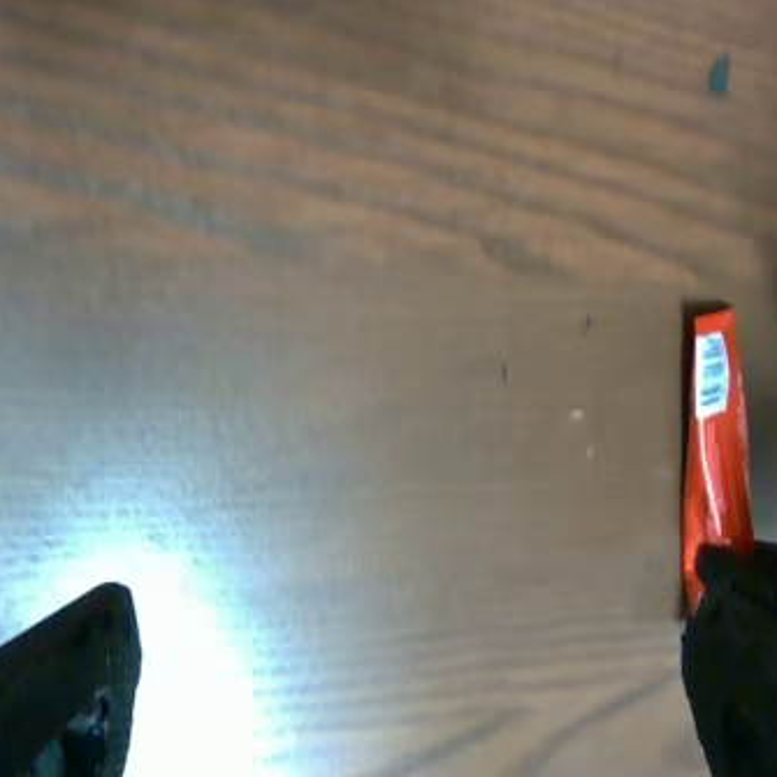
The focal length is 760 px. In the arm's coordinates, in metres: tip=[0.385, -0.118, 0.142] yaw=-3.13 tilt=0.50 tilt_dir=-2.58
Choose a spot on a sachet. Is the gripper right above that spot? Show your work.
Sachet: at (713, 444)
Spot straight below the gripper: (197, 378)
Offset right in the image ≈ 0.206 m
Offset up in the image ≈ -0.044 m
Image right, in the arm's axes = (cos(yaw), sin(yaw)) = (cos(-3.13), sin(-3.13)) = (-1.000, -0.012)
Image up, in the arm's axes = (-sin(yaw), cos(yaw)) = (0.012, -1.000)
Move = offset right × image right + offset up × image up = 0.206 × (-1.000, -0.012) + (-0.044) × (0.012, -1.000) = (-0.207, 0.042) m
Goal = tip + move = (0.385, -0.118) + (-0.207, 0.042) = (0.178, -0.076) m
Distance to move = √((-0.207)² + 0.042²) = 0.211 m
Lined up (within 0.02 m)? 0.211 ≥ 0.02, so no
